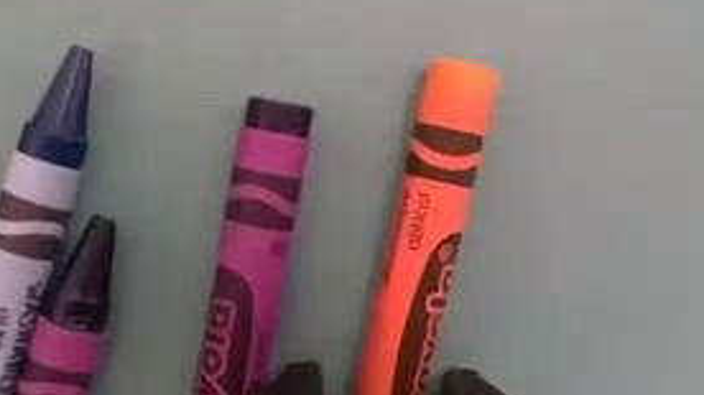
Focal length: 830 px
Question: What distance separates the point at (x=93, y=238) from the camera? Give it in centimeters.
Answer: The point at (x=93, y=238) sits about 9.4 cm away.

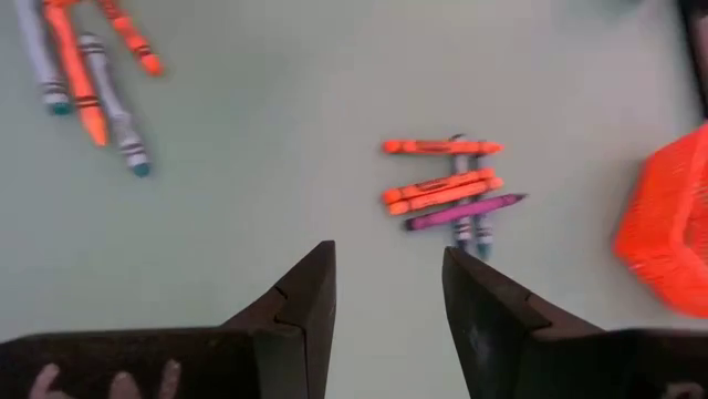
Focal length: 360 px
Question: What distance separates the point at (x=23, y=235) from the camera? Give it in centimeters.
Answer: The point at (x=23, y=235) sits about 16.7 cm away.

